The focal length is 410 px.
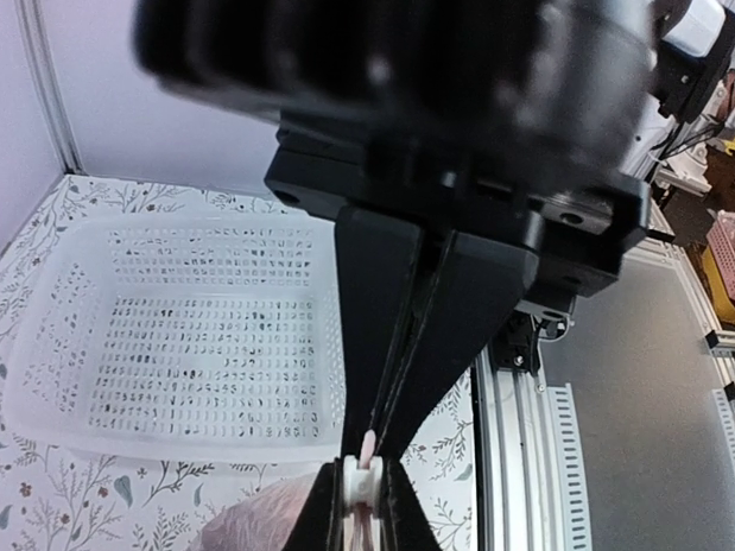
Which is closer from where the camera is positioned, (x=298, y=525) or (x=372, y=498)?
(x=298, y=525)

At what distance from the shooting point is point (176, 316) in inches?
17.75

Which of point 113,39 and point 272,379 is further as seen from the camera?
point 113,39

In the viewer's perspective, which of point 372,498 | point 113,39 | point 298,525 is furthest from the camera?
point 113,39

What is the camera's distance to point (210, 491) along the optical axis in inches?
13.30

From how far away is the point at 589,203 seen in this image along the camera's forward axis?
0.09 m

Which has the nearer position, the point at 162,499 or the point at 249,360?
the point at 162,499

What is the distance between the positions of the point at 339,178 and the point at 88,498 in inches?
16.62

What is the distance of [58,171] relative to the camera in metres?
0.58

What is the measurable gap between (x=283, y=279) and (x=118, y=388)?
0.25 meters

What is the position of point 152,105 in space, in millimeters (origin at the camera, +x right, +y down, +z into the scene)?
(-343, -273, 547)

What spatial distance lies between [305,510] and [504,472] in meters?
0.40

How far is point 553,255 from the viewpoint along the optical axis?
10.1 cm

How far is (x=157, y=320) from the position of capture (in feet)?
1.45

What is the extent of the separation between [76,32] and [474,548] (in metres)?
0.87

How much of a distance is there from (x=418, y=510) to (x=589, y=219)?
77 mm

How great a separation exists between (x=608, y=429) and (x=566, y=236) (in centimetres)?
48.2

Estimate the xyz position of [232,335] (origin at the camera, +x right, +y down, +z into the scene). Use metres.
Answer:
(-0.158, 0.070, 0.451)

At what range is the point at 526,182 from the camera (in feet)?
0.29

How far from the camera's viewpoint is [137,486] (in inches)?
12.66

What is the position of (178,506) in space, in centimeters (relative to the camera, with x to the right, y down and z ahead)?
(-18.2, 22.5, 32.0)

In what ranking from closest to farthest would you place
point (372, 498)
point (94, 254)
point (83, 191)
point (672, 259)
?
point (372, 498), point (94, 254), point (83, 191), point (672, 259)

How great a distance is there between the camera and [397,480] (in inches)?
3.19
